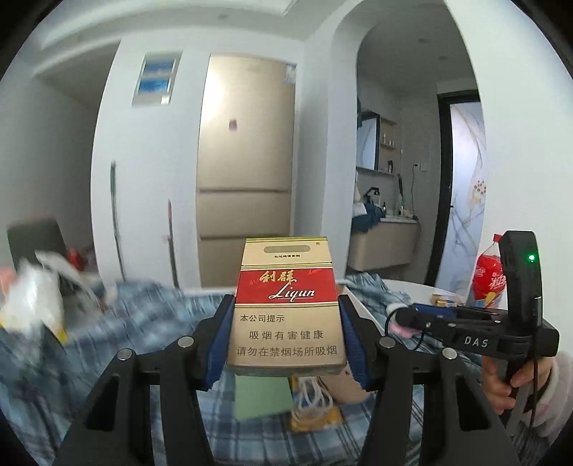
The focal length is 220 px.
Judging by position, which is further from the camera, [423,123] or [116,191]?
[423,123]

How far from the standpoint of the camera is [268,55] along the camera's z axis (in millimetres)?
1398

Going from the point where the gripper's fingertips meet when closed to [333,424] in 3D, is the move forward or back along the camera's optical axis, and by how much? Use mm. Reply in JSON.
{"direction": "forward", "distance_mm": 47}

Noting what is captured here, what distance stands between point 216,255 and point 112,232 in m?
0.99

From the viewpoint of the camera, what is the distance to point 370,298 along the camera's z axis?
1.523 ft

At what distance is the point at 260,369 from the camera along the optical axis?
0.09 meters

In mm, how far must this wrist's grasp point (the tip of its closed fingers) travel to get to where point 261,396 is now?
178

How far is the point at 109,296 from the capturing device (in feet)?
1.28

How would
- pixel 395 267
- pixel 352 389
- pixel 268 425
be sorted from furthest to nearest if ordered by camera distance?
pixel 395 267 → pixel 352 389 → pixel 268 425

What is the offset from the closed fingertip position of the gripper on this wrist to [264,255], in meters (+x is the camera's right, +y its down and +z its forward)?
(-0.013, -0.027, 0.003)

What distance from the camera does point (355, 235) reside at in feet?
5.26

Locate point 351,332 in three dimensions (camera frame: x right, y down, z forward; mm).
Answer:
(29, 40, 89)

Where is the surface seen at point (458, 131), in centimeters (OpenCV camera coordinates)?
(161.8, -104.0, 139.0)

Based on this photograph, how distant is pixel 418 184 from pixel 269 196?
166.2cm

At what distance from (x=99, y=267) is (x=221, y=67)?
5.629ft

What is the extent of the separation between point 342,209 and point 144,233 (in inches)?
58.11

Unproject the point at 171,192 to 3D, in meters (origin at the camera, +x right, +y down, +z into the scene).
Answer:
(-0.850, -0.365, 1.438)

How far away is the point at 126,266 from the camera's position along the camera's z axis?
4.641ft

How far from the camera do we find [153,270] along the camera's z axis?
4.957 feet

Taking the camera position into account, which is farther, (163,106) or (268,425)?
(163,106)

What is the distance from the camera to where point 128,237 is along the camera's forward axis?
1.38m

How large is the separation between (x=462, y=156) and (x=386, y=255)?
1223 millimetres

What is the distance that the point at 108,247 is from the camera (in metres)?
1.32

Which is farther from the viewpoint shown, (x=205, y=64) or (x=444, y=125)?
(x=444, y=125)

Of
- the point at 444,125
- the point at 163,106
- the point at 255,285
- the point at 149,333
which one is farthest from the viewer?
the point at 444,125

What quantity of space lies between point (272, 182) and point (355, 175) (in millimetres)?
640

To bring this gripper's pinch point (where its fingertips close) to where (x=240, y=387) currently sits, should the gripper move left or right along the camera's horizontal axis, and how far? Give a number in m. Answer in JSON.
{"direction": "left", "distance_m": 0.059}
